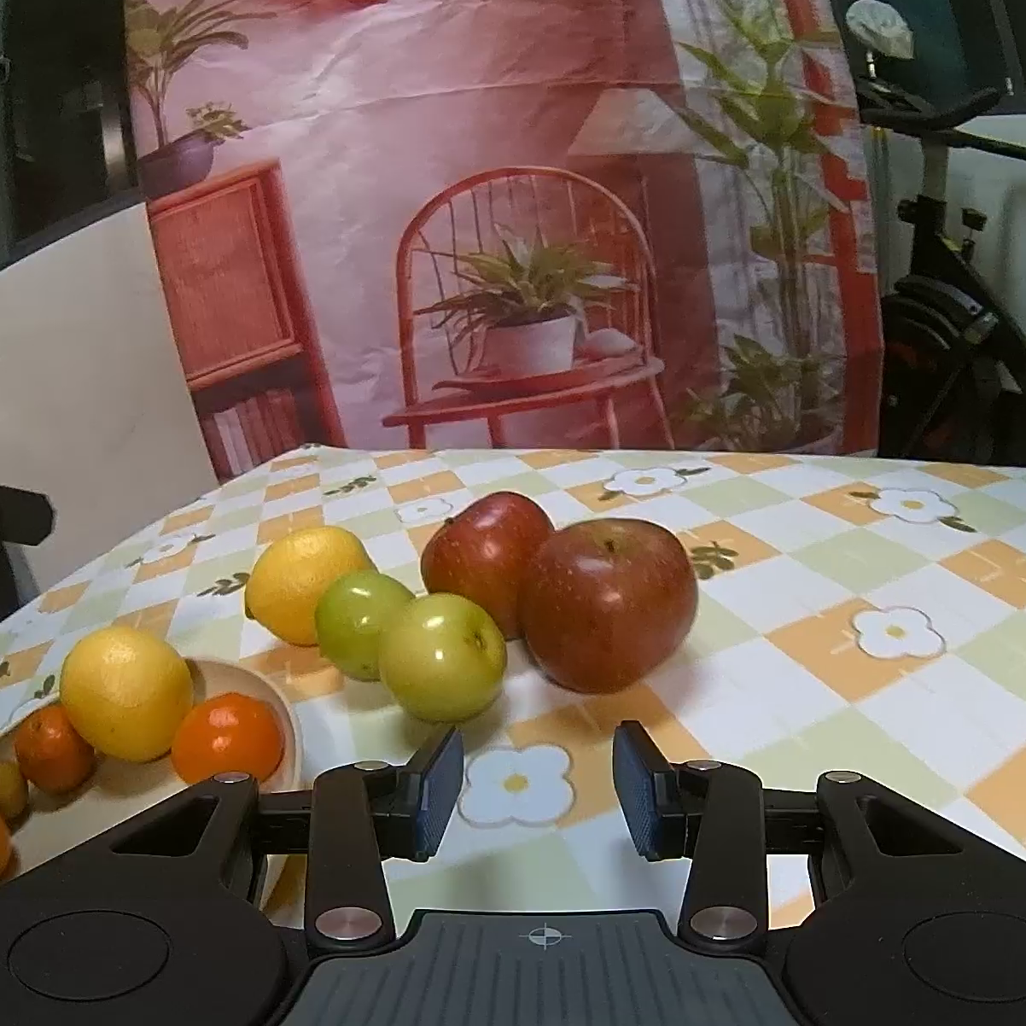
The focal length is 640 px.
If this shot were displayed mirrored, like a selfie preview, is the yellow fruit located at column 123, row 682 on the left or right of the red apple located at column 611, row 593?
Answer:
right
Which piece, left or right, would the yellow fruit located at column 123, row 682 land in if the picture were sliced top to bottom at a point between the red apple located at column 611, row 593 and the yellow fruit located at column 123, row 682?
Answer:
left
